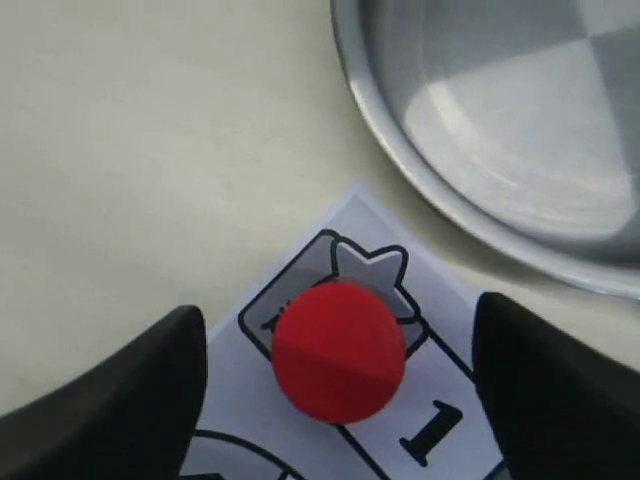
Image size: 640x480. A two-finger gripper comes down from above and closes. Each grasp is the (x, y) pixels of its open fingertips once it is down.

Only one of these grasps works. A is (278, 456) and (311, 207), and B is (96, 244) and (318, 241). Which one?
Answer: A

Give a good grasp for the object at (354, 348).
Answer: [[253, 312], [432, 364]]

